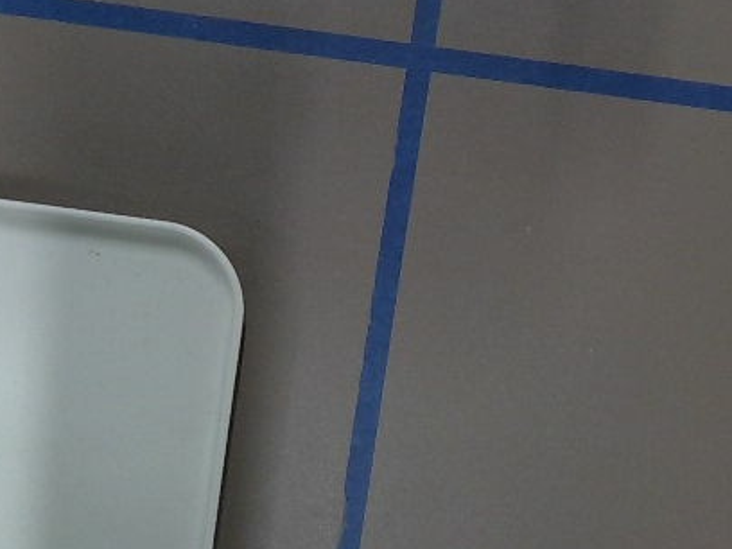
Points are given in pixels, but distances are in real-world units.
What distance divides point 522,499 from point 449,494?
31 mm

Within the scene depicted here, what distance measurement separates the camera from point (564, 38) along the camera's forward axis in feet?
1.087

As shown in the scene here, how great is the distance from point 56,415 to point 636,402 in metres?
0.239

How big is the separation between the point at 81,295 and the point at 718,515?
0.278 metres

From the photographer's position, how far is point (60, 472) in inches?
13.55

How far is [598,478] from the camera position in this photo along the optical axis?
13.83 inches

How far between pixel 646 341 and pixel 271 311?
15.4 cm

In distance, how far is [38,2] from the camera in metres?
0.326

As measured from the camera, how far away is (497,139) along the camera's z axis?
1.100ft

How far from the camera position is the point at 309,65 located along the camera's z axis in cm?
33.1

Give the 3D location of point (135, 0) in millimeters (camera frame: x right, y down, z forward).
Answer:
(-94, -111, 328)

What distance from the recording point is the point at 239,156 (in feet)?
1.099

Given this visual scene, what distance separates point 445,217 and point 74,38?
0.168 m

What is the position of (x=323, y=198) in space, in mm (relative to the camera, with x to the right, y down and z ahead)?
(-17, -31, 337)

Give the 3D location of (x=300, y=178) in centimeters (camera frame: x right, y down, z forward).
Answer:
(-2.7, -3.9, 33.6)

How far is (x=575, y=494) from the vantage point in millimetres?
352

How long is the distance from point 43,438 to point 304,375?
11.1cm

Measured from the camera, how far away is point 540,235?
34.0 cm
